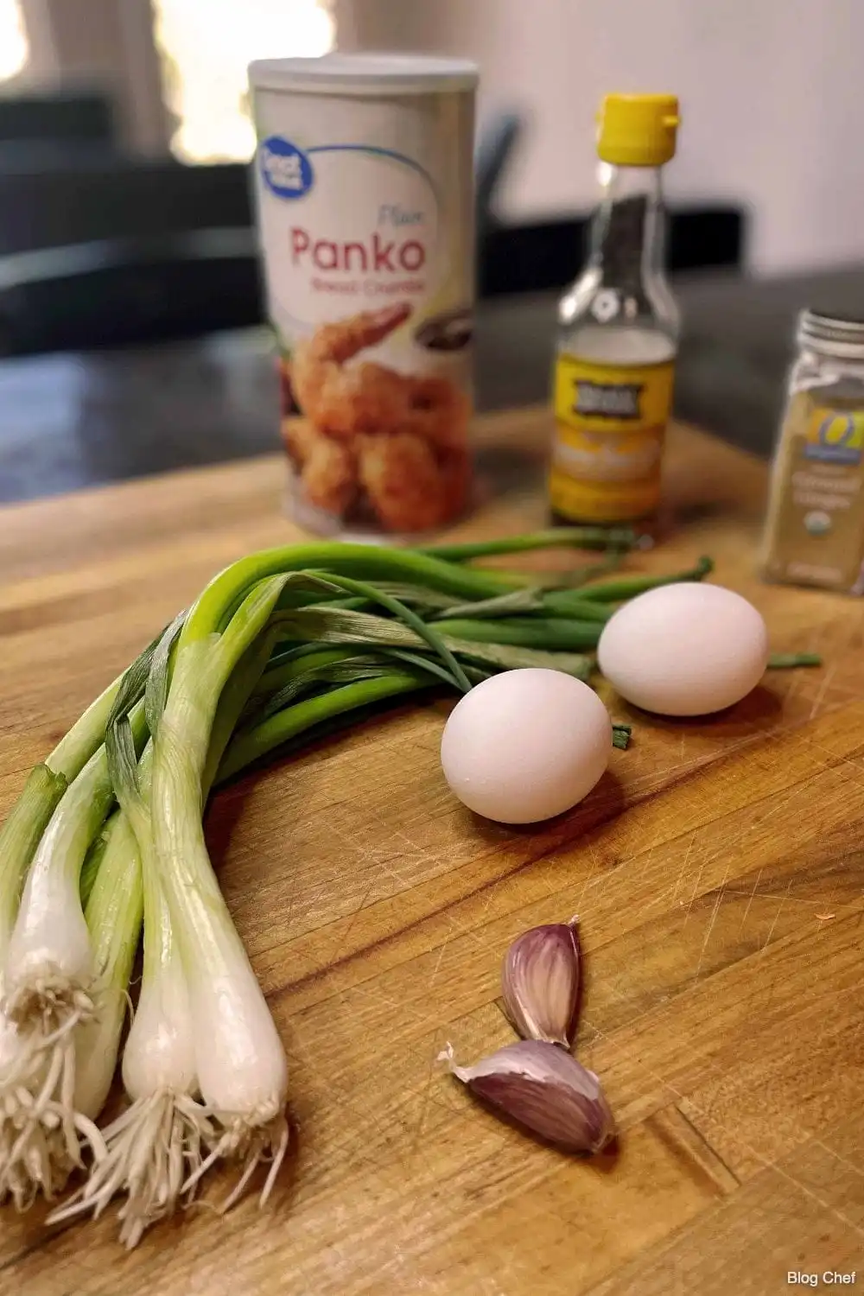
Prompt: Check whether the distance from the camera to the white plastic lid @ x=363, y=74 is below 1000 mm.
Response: Yep

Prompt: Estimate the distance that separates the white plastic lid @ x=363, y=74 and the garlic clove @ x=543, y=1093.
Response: Estimated: 329 mm.

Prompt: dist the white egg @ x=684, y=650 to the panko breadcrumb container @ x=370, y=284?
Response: Approximately 180 mm.

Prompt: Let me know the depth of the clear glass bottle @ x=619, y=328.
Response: I'd say 543 mm.

